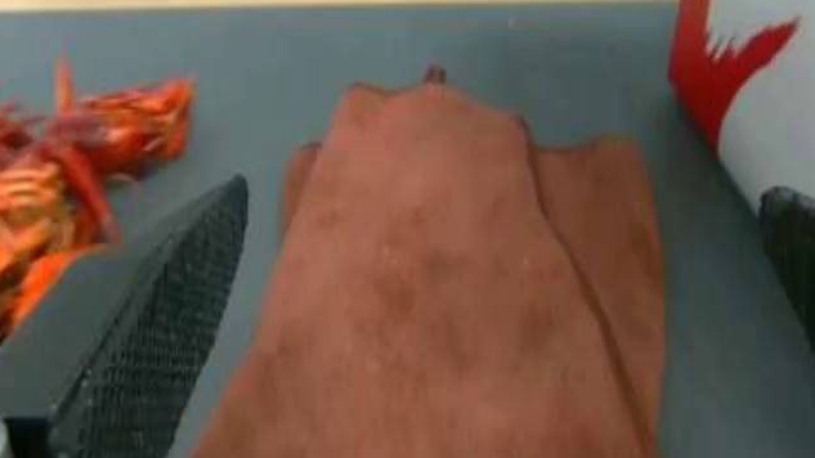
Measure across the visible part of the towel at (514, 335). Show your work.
Actual size: about 14.3 cm
Edges: (255, 334), (664, 336)
Size in pixels = sqrt((664 - 255)^2 + (336 - 334)^2) = 409 px
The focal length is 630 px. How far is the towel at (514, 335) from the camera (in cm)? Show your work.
Depth = focal length * actual size / size in pixels = 630 * 14.3 / 409 = 22.0 cm
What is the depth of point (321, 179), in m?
0.285
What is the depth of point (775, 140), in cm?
24.6
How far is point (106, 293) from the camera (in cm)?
8.7
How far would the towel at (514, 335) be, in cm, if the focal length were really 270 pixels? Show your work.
Depth = focal length * actual size / size in pixels = 270 * 14.3 / 409 = 9.4 cm
